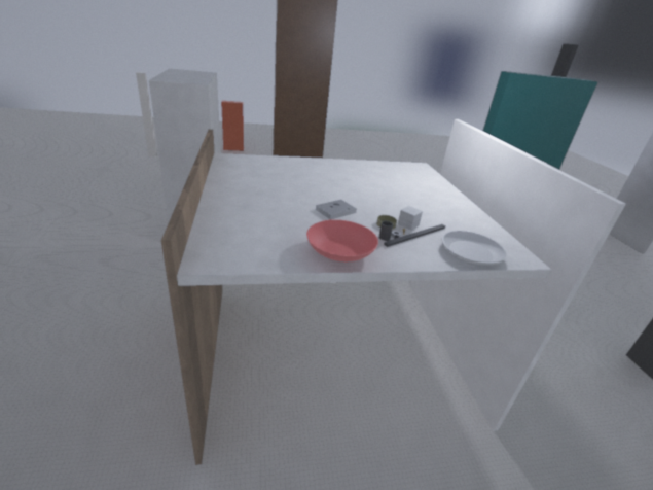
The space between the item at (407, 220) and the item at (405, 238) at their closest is 2.7 centimetres.
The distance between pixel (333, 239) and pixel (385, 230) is 15.5 centimetres.
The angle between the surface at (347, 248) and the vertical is 89 degrees.
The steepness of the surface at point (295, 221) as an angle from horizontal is 0 degrees.
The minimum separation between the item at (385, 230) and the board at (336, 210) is 15.0 centimetres.
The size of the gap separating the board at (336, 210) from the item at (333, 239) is 9.3 centimetres.
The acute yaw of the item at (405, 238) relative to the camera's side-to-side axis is 35 degrees.
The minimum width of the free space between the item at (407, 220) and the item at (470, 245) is 9.9 centimetres.
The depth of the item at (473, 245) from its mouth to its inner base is 2.2 centimetres.
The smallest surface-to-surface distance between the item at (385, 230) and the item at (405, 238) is 1.2 centimetres.
